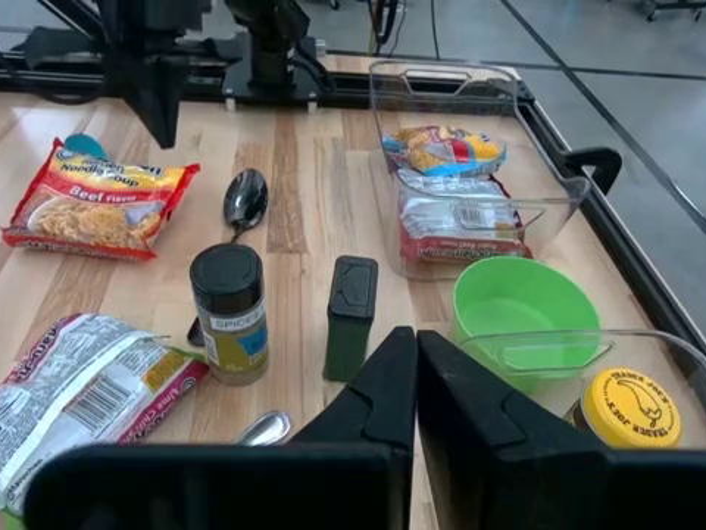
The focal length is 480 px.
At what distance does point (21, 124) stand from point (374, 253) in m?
0.454

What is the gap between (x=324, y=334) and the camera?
1.312 feet

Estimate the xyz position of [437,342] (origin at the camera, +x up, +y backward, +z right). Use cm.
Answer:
(-1.5, -9.4, 1.7)

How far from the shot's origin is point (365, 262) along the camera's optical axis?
34.6 centimetres

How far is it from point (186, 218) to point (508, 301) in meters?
0.324

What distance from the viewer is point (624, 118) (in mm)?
2756

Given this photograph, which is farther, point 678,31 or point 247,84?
point 678,31

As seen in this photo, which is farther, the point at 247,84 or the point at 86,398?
the point at 247,84

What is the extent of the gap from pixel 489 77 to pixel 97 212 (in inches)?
23.26

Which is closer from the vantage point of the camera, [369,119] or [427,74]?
[369,119]

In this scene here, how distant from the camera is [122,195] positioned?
1.511 feet

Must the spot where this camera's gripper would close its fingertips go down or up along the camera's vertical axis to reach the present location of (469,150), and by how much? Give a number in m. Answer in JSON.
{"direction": "up", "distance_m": 0.137}

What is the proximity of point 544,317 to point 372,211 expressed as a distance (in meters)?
0.208

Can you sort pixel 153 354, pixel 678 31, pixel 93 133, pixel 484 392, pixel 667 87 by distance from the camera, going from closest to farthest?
pixel 484 392, pixel 153 354, pixel 93 133, pixel 667 87, pixel 678 31

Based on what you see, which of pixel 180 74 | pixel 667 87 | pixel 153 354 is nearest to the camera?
pixel 153 354

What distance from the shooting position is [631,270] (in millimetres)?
470

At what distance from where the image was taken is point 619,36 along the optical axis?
12.373ft

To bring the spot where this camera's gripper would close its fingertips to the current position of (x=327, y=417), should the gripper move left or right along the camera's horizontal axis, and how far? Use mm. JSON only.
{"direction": "left", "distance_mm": 19}

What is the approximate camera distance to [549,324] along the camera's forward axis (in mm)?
417

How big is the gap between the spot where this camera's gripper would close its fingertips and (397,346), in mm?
18

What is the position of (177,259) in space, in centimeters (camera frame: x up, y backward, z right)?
(0.5, -44.6, -16.1)

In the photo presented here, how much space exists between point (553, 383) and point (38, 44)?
0.470m

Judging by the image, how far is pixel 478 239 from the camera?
1.446 feet

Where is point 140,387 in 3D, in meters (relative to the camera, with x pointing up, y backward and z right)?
(-0.080, -0.314, -0.137)

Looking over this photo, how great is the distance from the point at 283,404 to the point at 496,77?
620 mm

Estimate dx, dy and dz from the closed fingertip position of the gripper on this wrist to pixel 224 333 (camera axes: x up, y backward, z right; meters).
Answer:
(-0.025, -0.206, -0.099)

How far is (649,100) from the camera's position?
2975 millimetres
